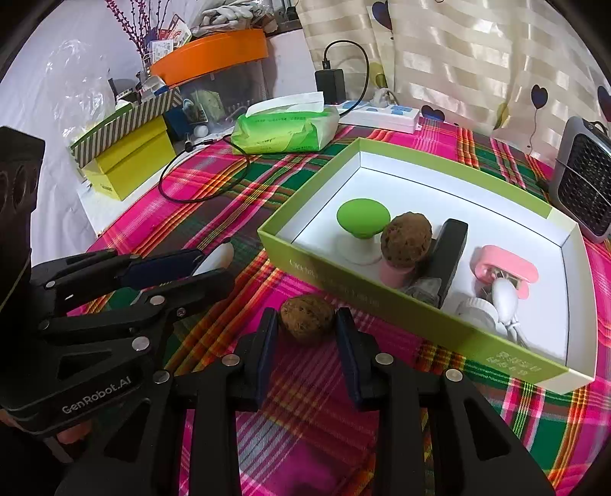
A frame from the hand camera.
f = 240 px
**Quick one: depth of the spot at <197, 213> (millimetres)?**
228 millimetres

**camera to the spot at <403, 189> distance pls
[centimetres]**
19.9 centimetres

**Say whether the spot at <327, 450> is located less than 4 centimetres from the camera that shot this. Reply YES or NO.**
NO

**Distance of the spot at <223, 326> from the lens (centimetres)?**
14.0 centimetres

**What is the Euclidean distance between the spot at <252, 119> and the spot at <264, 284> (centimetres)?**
25.2 centimetres

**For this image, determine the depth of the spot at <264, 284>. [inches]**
6.2 inches

